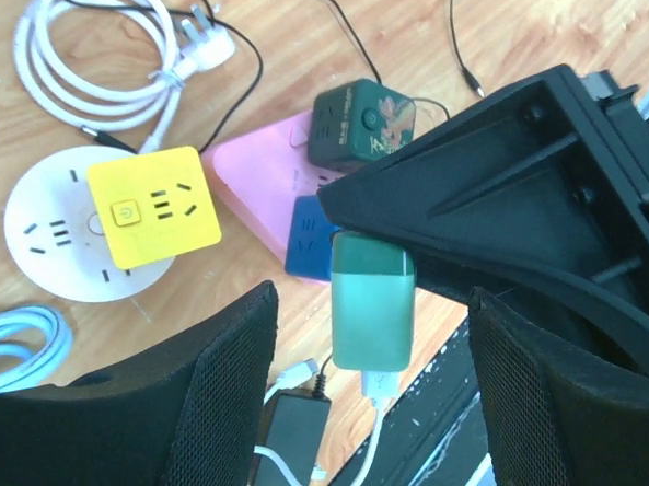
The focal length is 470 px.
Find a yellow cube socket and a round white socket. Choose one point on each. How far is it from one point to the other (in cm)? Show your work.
Yellow cube socket: at (152, 208), depth ≈ 26.1 cm
Round white socket: at (42, 235), depth ≈ 28.5 cm
Offset across the image ≈ 8.1 cm
Depth offset = 28.5 - 26.1 = 2.4 cm
Distance = √(offset across the image² + depth offset²) = √(8.1² + 2.4²) = 8.4 cm
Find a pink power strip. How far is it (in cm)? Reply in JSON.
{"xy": [267, 174], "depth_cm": 33.7}
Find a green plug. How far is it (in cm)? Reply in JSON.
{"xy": [374, 300], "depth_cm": 15.0}
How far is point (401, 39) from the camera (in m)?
0.44
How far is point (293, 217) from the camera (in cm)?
34.6
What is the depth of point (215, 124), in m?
0.36
